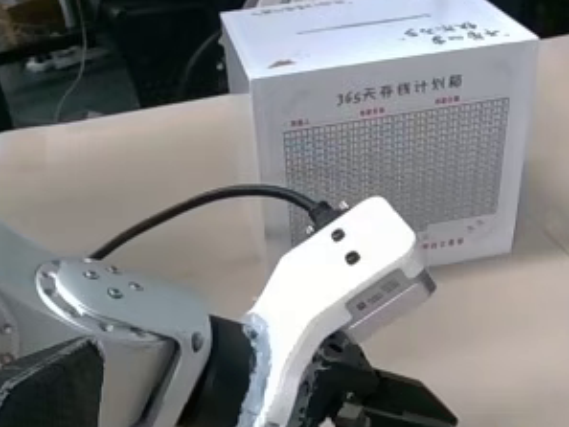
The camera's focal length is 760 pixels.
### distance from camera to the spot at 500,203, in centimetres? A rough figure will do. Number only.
46

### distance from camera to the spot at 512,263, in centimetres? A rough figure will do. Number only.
51

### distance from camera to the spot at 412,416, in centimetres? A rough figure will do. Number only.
29

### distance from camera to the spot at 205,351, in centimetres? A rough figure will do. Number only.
26

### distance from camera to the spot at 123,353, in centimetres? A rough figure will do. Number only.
24

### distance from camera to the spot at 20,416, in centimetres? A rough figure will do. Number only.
8

